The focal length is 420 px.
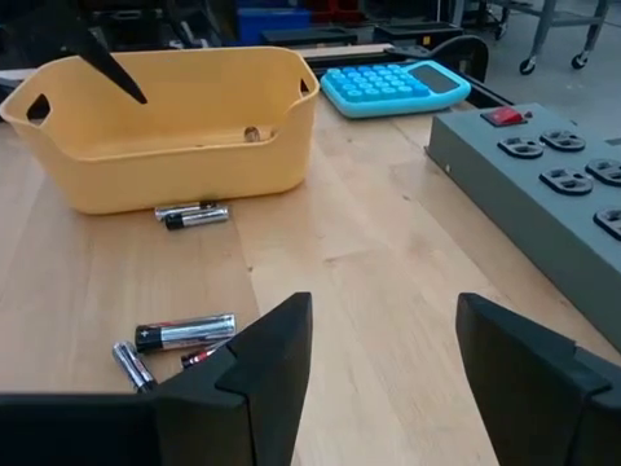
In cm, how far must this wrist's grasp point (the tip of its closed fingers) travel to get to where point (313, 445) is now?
10.2

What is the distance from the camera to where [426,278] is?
0.832 ft

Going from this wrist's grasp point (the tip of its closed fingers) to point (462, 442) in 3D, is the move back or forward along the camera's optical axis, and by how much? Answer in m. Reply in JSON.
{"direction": "forward", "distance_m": 0.067}

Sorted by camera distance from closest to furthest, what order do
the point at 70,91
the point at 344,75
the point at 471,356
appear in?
the point at 471,356 < the point at 70,91 < the point at 344,75

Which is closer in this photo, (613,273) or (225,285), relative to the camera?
(613,273)

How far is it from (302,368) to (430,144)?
1.047 feet

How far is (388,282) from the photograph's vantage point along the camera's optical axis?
9.96 inches

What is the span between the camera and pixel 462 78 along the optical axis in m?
0.490

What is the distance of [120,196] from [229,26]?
0.135m

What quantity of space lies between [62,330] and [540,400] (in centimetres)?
24.0

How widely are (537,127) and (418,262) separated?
6.56 inches

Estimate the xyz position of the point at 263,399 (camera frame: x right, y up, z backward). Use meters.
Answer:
(-0.007, -0.025, -0.063)

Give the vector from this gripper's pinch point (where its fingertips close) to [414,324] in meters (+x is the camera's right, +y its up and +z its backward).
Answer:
(0.037, -0.031, -0.119)

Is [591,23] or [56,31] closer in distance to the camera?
[56,31]

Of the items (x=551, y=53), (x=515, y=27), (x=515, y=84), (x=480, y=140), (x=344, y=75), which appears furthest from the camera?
(x=515, y=27)

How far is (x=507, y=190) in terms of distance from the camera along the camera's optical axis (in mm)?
273

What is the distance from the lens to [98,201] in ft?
0.983

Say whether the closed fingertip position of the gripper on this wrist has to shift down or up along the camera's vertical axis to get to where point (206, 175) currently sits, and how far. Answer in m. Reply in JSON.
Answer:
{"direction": "up", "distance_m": 0.059}

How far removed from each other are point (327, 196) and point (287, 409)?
0.858 ft

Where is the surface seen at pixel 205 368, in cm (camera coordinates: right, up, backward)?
(-1.6, -2.1, -6.7)

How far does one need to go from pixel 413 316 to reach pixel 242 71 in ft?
0.900

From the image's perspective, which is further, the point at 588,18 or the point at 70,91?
the point at 588,18

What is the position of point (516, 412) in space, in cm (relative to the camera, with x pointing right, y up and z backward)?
(3.8, -3.3, -7.4)

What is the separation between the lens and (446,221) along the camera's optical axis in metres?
0.300

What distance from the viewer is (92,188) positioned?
29.2 centimetres

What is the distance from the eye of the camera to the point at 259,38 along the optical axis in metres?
2.069

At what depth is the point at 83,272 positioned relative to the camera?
10.65 inches
